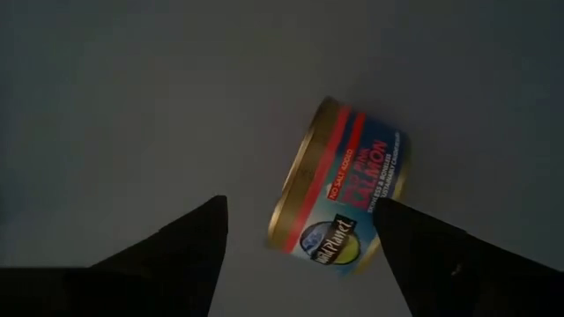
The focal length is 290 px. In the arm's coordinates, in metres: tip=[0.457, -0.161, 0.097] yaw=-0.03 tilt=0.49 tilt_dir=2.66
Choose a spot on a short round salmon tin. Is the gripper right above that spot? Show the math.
Short round salmon tin: at (349, 166)
Going straight down, the gripper lands at: (324, 199)
Offset right in the picture ≈ 0.009 m
Offset up in the picture ≈ 0.014 m
Picture right, in the arm's axes = (cos(yaw), sin(yaw)) = (cos(-0.03), sin(-0.03)) = (1.000, -0.030)
Picture up, in the arm's axes = (-sin(yaw), cos(yaw)) = (0.030, 1.000)
Move = offset right * picture right + offset up * picture up = 0.009 * (1.000, -0.030) + 0.014 * (0.030, 1.000) = (0.009, 0.014) m
Target = tip + move = (0.457, -0.161) + (0.009, 0.014) = (0.466, -0.147) m
Distance to move = sqrt(0.009^2 + 0.014^2) = 0.017 m
Lined up (within 0.02 m)? 0.017 < 0.02, so yes
